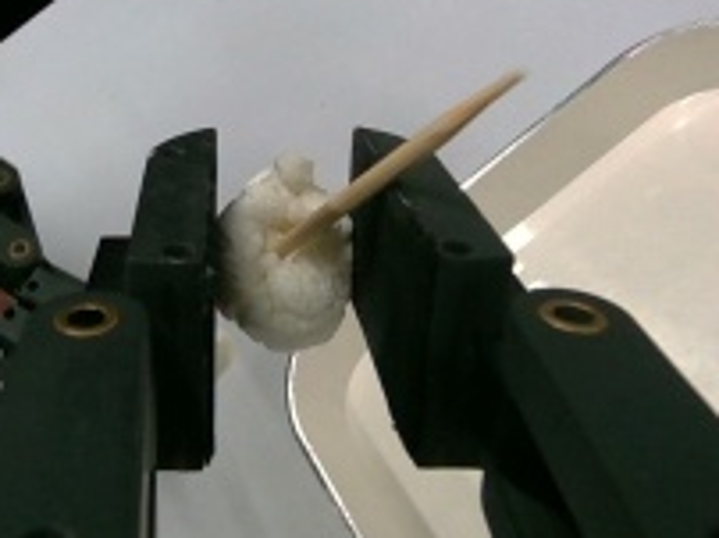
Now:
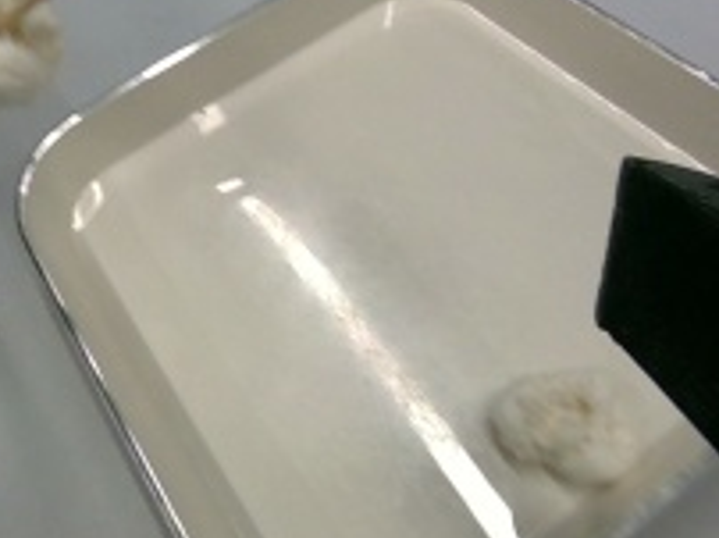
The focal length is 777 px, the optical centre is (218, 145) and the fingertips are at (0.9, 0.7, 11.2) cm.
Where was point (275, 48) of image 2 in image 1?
[544, 181]
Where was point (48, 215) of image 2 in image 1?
[320, 412]
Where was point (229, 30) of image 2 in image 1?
[487, 170]
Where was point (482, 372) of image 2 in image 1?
out of view
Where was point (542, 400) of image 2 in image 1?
out of view
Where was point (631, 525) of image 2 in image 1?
out of view
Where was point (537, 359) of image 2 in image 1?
out of view
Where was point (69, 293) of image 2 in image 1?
[356, 506]
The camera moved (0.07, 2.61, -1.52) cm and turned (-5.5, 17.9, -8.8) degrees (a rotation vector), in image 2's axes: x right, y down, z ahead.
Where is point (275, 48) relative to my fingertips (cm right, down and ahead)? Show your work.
Same point in image 1: (544, 181)
Lens distortion: small
Corrected for the turn = (544, 181) rotated by (5.5, -17.9, 8.8) degrees = (281, 134)
Parallax in y = 134 - 48 = 86 px
Pixels from centre = 134 - 145 = -11 px
Depth = (focal length · move down - pixels from centre · move ahead) / parallax = (777 · 2.61 - (-11) · (-1.52)) / 86 = (2027.97 - 16.72) / 86 = 2011.25 / 86 = 23.4 cm
Right of the camera = (x - centre x) · depth / focal length = (275 - 218) · 23.4 / 777 = 1.7 cm
Down from the camera = (y - centre y) · depth / focal length = (48 - 145) · 23.4 / 777 = -2.9 cm
Offset = (right, down, depth) - fingertips = (1.7, -2.9, 23.4) - (0.9, 0.7, 11.2) = (0.8, -3.6, 12.2) cm
Is that point where the fingertips would close? no
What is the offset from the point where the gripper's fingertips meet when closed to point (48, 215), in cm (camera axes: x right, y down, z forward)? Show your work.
Same point in image 1: (320, 412)
Lens distortion: small
Corrected for the turn = (320, 412) rotated by (5.5, -17.9, 8.8) degrees = (40, 328)
Parallax in y = 328 - 215 = 113 px
Pixels from centre = 328 - 145 = 183 px
Depth = (focal length · move down - pixels from centre · move ahead) / parallax = (777 · 2.61 - 183 · (-1.52)) / 113 = (2027.97 - (-278.16)) / 113 = 2306.13 / 113 = 20.4 cm
Right of the camera = (x - centre x) · depth / focal length = (48 - 218) · 20.4 / 777 = -4.5 cm
Down from the camera = (y - centre y) · depth / focal length = (215 - 145) · 20.4 / 777 = 1.8 cm
Offset = (right, down, depth) - fingertips = (-4.5, 1.8, 20.4) - (0.9, 0.7, 11.2) = (-5.4, 1.1, 9.2) cm
Is that point where the fingertips would close? no
